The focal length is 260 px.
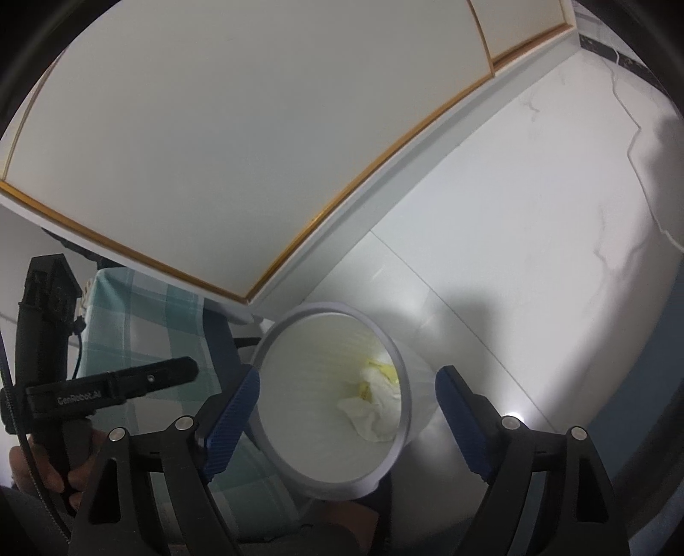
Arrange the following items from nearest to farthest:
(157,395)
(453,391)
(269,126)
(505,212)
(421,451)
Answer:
1. (453,391)
2. (157,395)
3. (269,126)
4. (421,451)
5. (505,212)

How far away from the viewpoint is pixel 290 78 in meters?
0.260

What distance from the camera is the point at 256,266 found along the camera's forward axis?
0.473m

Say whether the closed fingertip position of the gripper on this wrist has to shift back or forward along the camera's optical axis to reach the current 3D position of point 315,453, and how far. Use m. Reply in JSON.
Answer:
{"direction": "forward", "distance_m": 0.167}

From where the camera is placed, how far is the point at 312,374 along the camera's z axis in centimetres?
37.0

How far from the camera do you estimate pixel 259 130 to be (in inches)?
11.78

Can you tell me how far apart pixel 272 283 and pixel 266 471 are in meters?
0.347

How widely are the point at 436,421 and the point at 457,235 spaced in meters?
0.334

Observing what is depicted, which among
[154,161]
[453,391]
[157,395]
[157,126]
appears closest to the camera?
[453,391]

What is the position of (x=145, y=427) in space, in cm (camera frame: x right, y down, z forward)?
(-24.7, 16.0, 21.9)

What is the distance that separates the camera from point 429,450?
369 millimetres

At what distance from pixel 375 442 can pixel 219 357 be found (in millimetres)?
317

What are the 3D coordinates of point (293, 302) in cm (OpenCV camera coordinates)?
(-12.3, 1.4, 58.8)

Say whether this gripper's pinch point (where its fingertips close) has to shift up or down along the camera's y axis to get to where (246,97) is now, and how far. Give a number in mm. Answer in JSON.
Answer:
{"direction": "up", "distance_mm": 296}

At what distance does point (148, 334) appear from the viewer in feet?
1.073

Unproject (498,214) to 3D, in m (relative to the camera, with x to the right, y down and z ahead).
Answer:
(0.282, -0.153, 0.418)

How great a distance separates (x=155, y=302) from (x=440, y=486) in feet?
1.934

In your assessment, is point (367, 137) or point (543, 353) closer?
point (543, 353)

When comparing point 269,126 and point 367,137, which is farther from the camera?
point 367,137

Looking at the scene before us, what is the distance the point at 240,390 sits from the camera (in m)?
0.091

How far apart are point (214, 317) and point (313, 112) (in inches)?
17.41

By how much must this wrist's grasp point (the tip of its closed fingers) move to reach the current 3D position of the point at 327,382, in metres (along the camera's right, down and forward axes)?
(-0.034, 0.101, 0.276)

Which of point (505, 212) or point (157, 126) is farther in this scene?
point (505, 212)

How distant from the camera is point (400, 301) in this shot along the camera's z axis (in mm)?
482

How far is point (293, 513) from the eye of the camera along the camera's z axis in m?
0.245

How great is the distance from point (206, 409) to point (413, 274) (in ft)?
1.470

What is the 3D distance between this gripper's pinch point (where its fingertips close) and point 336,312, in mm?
140
